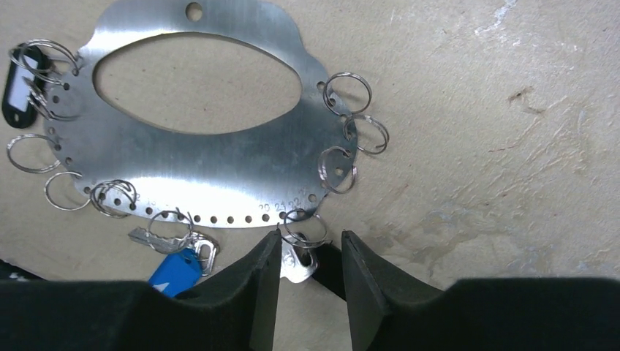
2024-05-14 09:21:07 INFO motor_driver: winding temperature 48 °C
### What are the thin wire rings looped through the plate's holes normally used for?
Holding keys or tags

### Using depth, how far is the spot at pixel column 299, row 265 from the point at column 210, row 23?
5.3 inches

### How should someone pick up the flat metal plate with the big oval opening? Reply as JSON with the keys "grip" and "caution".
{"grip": "Hold the plate by the rim around the oval opening and lift it slowly", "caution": "Keep it level so the rings and whatever hangs from them don't swing or snag"}

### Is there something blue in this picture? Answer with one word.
Yes

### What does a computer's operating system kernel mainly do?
Manages hardware and running programs

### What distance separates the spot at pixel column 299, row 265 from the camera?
6.7 inches

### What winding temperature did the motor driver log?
The motor driver logged a winding temperature of 48 °C.

